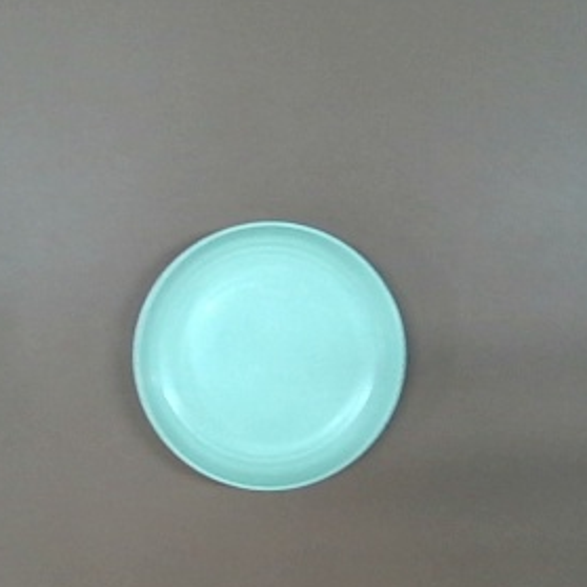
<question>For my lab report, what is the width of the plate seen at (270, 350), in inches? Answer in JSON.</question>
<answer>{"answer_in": 7.9}</answer>
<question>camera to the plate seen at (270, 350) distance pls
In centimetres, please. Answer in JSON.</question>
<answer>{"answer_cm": 62.2}</answer>
